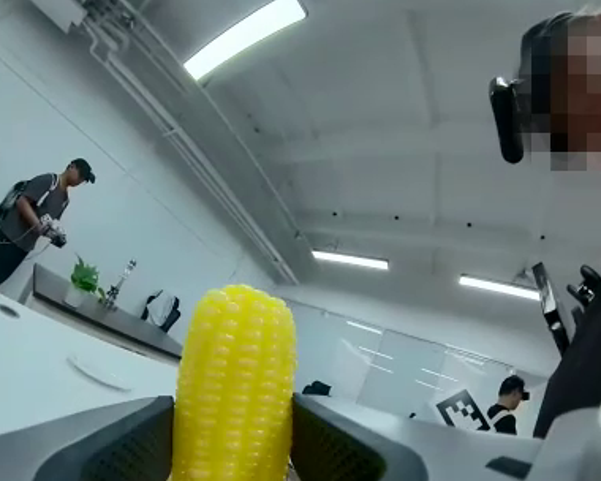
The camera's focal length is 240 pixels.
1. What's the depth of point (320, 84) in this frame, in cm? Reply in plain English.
Looks like 267 cm.
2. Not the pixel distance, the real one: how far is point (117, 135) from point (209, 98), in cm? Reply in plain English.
Just about 128 cm.
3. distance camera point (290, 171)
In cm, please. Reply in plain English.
400 cm or so.
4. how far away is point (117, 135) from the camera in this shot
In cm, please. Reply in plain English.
I'd estimate 233 cm.
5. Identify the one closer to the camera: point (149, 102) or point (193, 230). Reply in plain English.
Pretty sure it's point (149, 102).
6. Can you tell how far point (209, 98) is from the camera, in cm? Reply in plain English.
228 cm or so.
